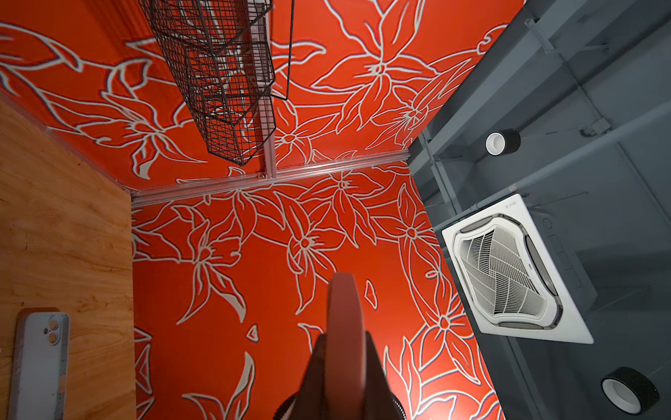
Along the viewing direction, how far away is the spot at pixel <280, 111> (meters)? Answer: It's roughly 0.605 meters from the lens.
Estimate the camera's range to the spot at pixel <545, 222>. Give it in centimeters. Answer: Maybe 180.3 centimeters.
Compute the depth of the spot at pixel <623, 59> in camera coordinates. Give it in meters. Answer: The camera is 1.700 meters from the spot at pixel <623, 59>.
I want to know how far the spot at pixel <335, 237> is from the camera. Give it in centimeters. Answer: 85.4 centimeters.
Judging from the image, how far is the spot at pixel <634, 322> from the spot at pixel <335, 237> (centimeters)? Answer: Roughly 258.2 centimeters in a straight line.
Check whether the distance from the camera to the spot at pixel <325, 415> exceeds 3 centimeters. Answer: yes
